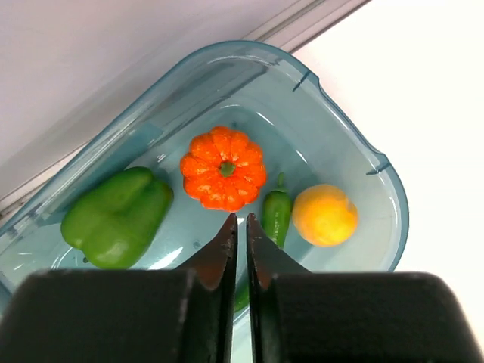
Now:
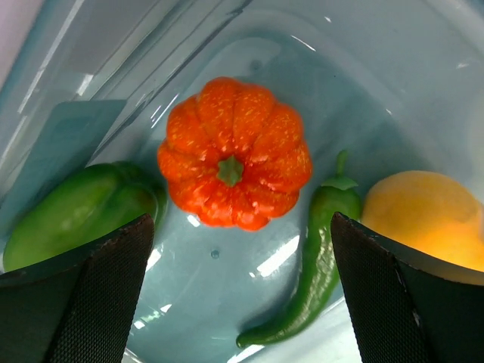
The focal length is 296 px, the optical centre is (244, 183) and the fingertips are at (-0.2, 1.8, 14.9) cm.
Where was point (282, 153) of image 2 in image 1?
[254, 162]
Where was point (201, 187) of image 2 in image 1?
[210, 178]
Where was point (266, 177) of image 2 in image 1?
[245, 174]
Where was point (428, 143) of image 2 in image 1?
[324, 172]
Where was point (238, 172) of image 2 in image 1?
[231, 170]
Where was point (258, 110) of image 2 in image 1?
[243, 139]
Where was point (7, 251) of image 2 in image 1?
[71, 214]
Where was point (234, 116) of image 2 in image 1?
[231, 141]
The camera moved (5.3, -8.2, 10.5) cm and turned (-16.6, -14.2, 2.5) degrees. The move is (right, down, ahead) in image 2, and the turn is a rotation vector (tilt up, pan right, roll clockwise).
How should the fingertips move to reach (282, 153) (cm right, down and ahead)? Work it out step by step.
In image 1: (254, 162)
Lens distortion: small
Without the rotation = (254, 162) rotated by (16.6, 14.2, -2.5) degrees = (330, 66)
Shift in y = 66 - 153 = -87 px
Pixels from centre = 66 - 183 = -117 px
Depth = (focal length * move down - pixels from centre * move ahead) / shift = (296 * (-8.2) - (-117) * 10.5) / (-87) = (-2427.2 - (-1228.5)) / (-87) = -1198.7 / (-87) = 13.8 cm
Right of the camera = (x - centre x) * depth / focal length = (282 - 244) * 13.8 / 296 = 1.8 cm
Down from the camera = (y - centre y) * depth / focal length = (153 - 183) * 13.8 / 296 = -1.4 cm
Offset = (right, down, depth) - fingertips = (1.8, -1.4, 13.8) - (-0.2, 1.8, 14.9) = (2.0, -3.2, -1.1) cm
Between the fingers? no
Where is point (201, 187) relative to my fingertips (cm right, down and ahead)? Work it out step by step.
In image 1: (210, 178)
Lens distortion: small
Without the rotation = (210, 178) rotated by (16.6, 14.2, -2.5) degrees = (282, 89)
Shift in y = 89 - 187 = -98 px
Pixels from centre = 89 - 183 = -94 px
Depth = (focal length * move down - pixels from centre * move ahead) / shift = (296 * (-8.2) - (-94) * 10.5) / (-98) = (-2427.2 - (-987)) / (-98) = -1440.2 / (-98) = 14.7 cm
Right of the camera = (x - centre x) * depth / focal length = (201 - 244) * 14.7 / 296 = -2.1 cm
Down from the camera = (y - centre y) * depth / focal length = (187 - 183) * 14.7 / 296 = 0.2 cm
Offset = (right, down, depth) - fingertips = (-2.1, 0.2, 14.7) - (-0.2, 1.8, 14.9) = (-1.9, -1.6, -0.2) cm
Between the fingers? maybe
